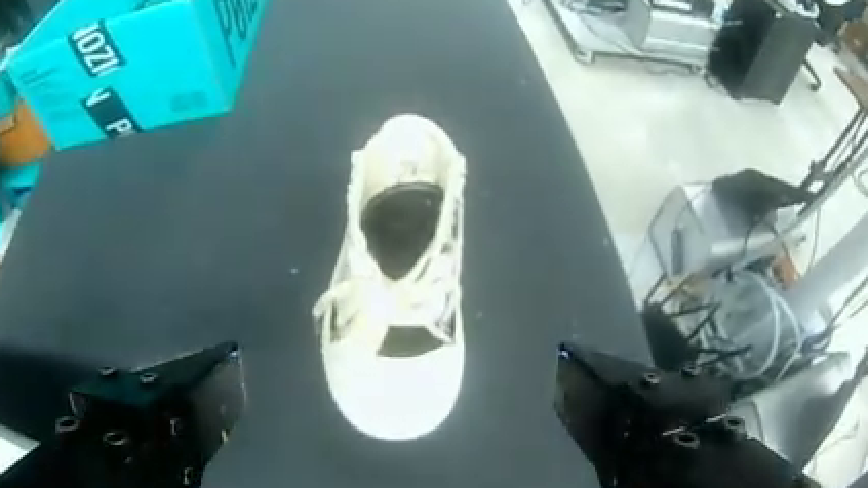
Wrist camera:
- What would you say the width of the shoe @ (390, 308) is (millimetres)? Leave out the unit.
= 80
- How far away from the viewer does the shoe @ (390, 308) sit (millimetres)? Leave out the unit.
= 250
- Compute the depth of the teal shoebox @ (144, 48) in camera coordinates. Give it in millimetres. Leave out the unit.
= 385
